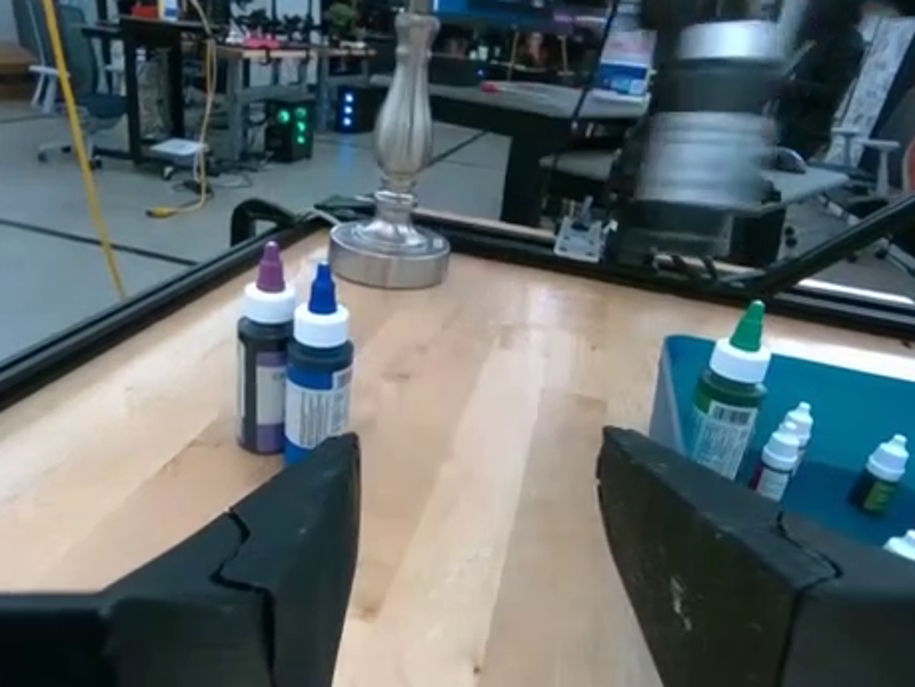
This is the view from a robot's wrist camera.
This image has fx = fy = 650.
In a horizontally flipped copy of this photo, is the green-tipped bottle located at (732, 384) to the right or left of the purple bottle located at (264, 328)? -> left
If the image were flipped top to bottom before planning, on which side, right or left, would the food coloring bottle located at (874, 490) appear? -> right
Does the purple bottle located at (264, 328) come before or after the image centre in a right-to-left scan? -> after
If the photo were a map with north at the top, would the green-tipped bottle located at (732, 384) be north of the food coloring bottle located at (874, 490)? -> yes
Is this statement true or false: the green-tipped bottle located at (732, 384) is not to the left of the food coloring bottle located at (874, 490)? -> false
